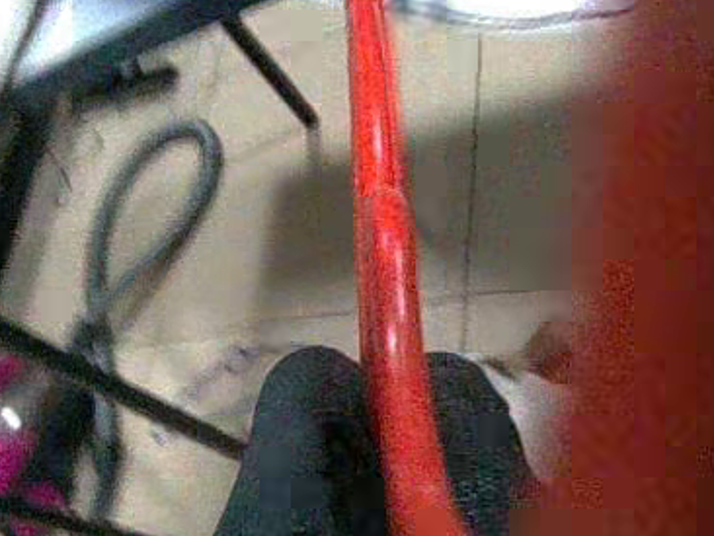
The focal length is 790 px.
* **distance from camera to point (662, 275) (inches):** 2.2
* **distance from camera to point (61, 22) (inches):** 12.0
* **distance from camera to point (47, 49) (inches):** 12.0
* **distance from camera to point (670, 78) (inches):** 2.2
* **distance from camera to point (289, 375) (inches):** 3.3
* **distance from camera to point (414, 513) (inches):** 2.5
